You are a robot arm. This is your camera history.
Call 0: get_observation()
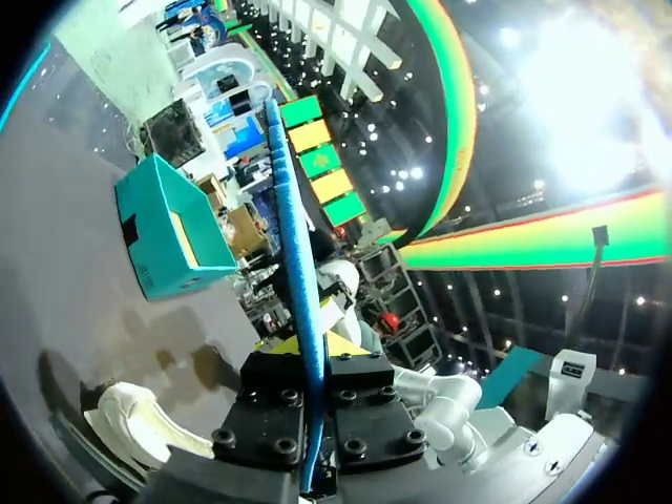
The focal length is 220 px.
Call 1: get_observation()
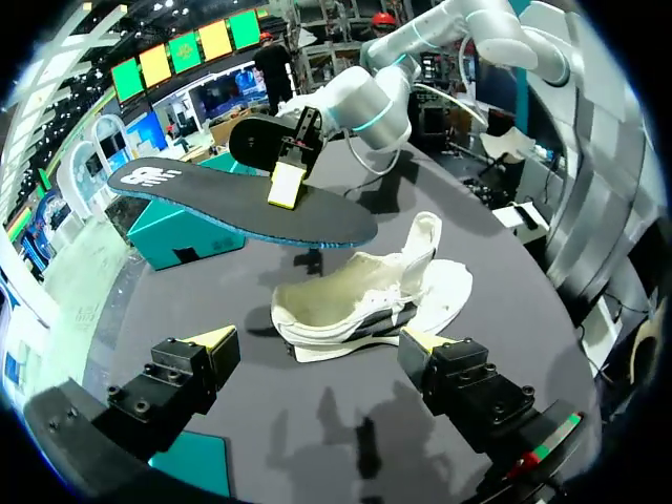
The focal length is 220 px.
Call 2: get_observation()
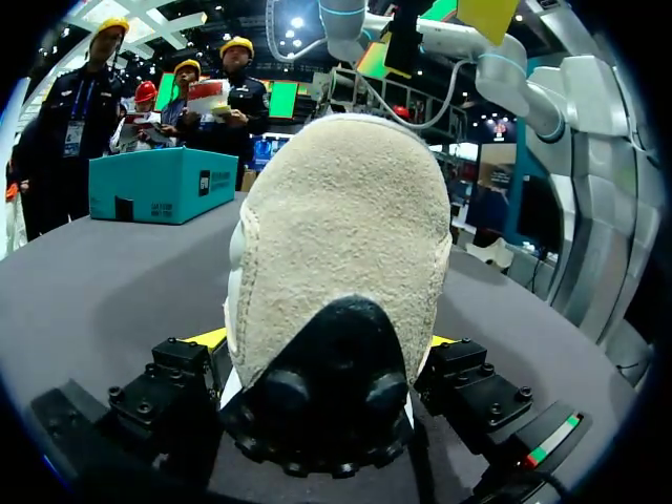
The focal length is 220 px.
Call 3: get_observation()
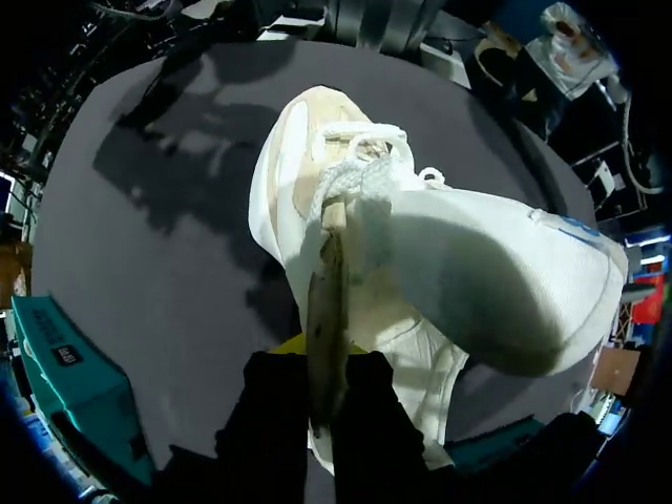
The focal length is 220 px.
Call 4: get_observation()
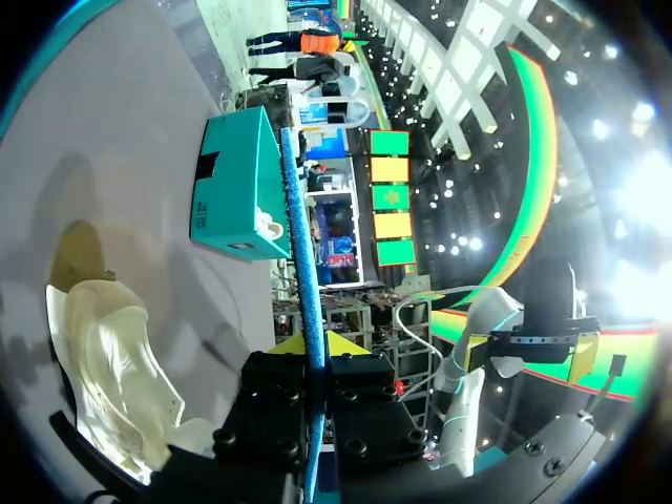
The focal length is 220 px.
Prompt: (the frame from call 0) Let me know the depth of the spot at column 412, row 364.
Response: I'd estimate 2.44 metres.

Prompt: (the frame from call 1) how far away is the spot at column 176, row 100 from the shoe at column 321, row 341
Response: roughly 6.50 metres

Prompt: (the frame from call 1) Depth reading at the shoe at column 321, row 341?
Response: I'd say 0.25 metres.

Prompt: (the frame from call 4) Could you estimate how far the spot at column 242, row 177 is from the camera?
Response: Roughly 0.38 metres.

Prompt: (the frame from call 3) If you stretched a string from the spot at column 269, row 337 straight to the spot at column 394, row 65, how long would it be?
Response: roughly 0.43 metres

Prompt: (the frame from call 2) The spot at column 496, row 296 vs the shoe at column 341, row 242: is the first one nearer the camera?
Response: no

